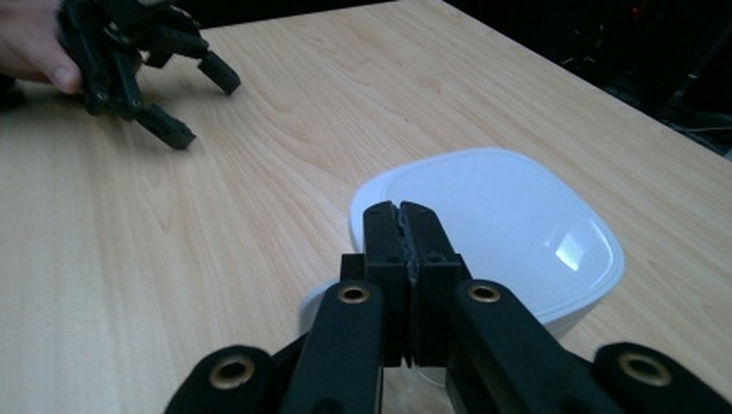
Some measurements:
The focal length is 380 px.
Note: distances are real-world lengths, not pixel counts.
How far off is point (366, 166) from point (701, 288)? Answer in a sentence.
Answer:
The distance of point (701, 288) from point (366, 166) is about 25.1 cm.
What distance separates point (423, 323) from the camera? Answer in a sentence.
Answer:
From where the picture was taken, point (423, 323) is about 7.9 cm away.
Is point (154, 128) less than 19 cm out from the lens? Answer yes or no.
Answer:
no
